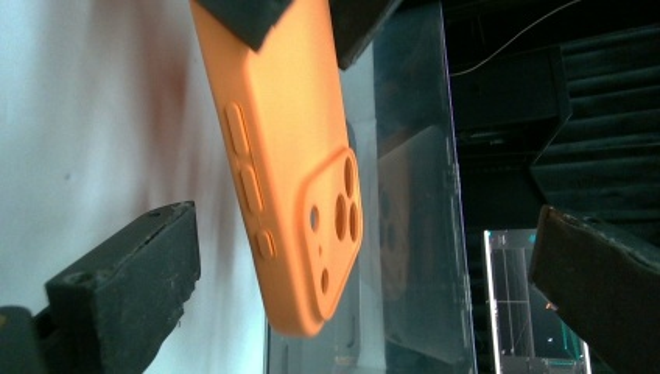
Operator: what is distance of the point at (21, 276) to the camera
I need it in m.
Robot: 0.080
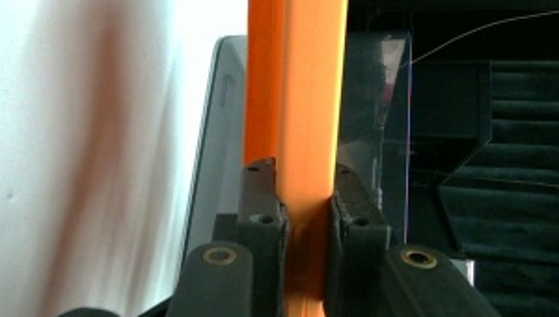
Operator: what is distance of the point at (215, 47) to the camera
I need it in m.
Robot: 0.215
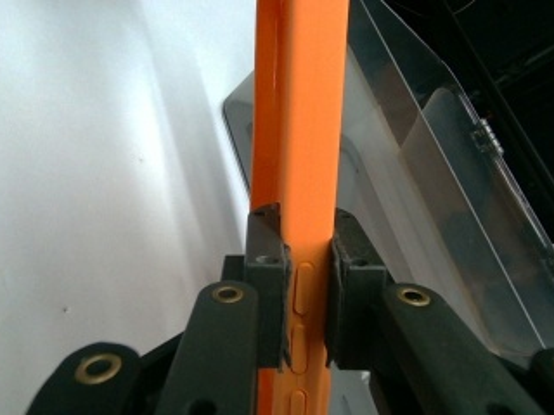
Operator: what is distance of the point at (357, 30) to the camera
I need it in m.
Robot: 0.166
